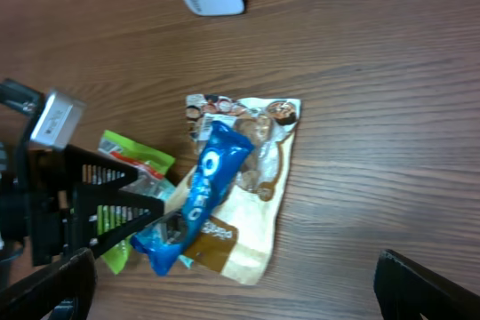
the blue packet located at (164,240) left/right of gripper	left
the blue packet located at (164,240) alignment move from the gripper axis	left by 0.082 m and down by 0.153 m
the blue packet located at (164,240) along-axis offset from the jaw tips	0.191 m
